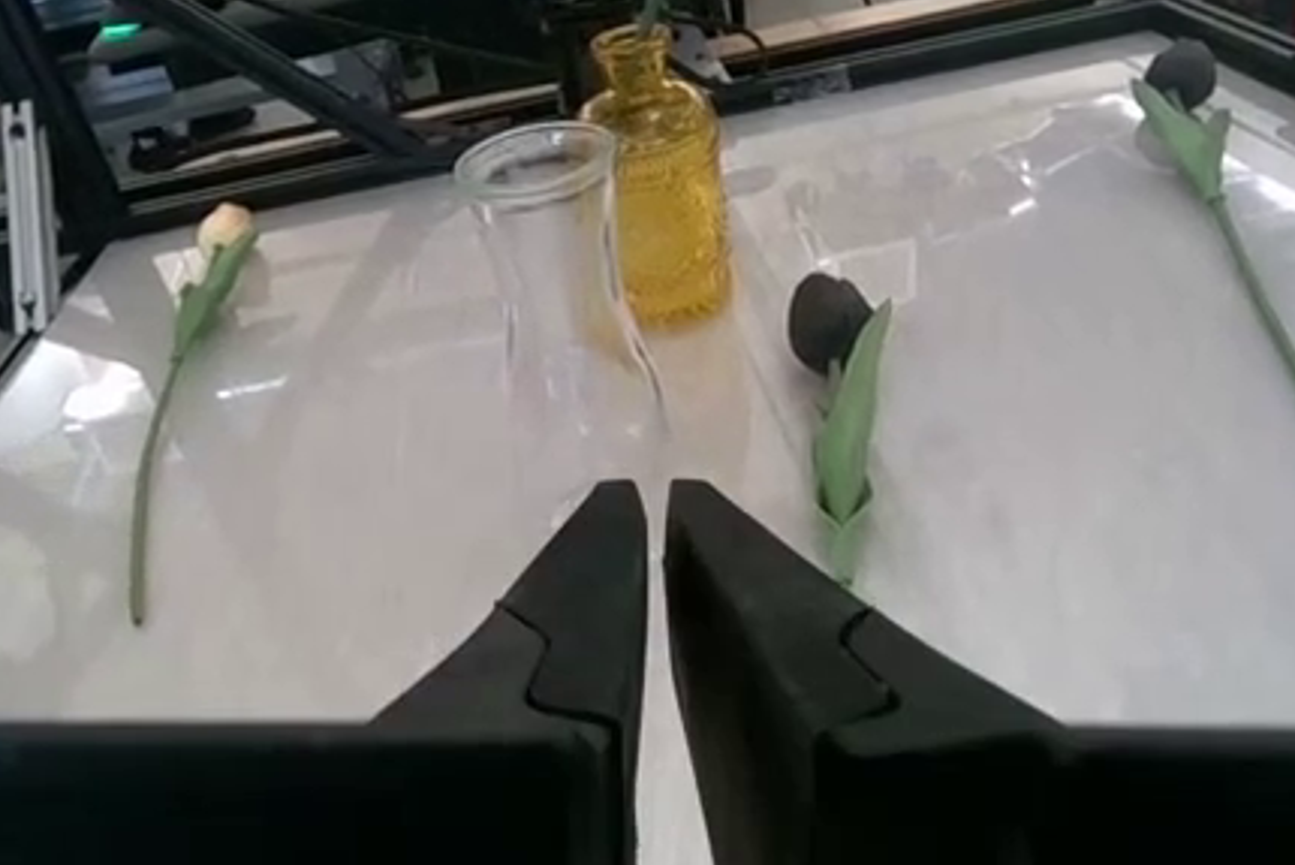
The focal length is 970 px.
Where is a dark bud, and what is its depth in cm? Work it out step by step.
Pixel: (829, 314)
Opposite edges: (801, 360), (846, 282)
Span in the image = sqrt((846 - 801)**2 + (360 - 282)**2) = 90 px
Actual span ~ 3.6 cm
Distance from the camera = focal length * actual span / span in the image = 970 * 3.6 / 90 = 38.8 cm
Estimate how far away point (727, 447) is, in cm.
38.2
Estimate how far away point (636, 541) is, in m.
0.087
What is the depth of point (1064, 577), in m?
0.301
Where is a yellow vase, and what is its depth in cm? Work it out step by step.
Pixel: (676, 260)
Opposite edges: (627, 29), (699, 319)
Span in the image = sqrt((699 - 627)**2 + (319 - 29)**2) = 299 px
Actual span ~ 13.4 cm
Distance from the camera = focal length * actual span / span in the image = 970 * 13.4 / 299 = 43.5 cm
